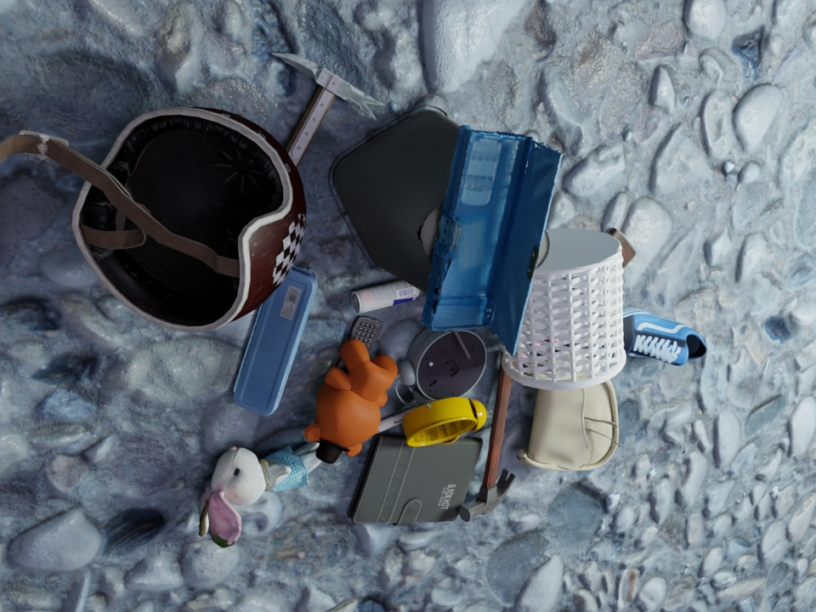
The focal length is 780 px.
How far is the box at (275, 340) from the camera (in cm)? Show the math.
Opposite edges: (296, 266), (249, 410)
Real span ≈ 20.8 cm
Apparent span = √((296 − 249)² + (410 − 266)²) = 151 px
Depth = focal length × real span ÷ apparent span = 780 × 20.8 ÷ 151 = 107.4 cm
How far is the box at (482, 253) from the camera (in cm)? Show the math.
Opposite edges: (512, 134), (467, 328)
Real span ≈ 21.5 cm
Apparent span = √((512 − 467)² + (328 − 134)²) = 199 px
Depth = focal length × real span ÷ apparent span = 780 × 21.5 ÷ 199 = 84.3 cm
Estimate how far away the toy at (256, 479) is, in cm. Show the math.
Opposite edges: (201, 536), (317, 442)
Real span ≈ 21.0 cm
Apparent span = √((317 − 201)² + (536 − 442)²) = 149 px
Depth = focal length × real span ÷ apparent span = 780 × 21.0 ÷ 149 = 109.9 cm
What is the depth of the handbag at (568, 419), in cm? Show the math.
Opposite edges: (520, 451), (615, 450)
Real span ≈ 16.3 cm
Apparent span = √((615 − 520)² + (451 − 450)²) = 95 px
Depth = focal length × real span ÷ apparent span = 780 × 16.3 ÷ 95 = 133.8 cm
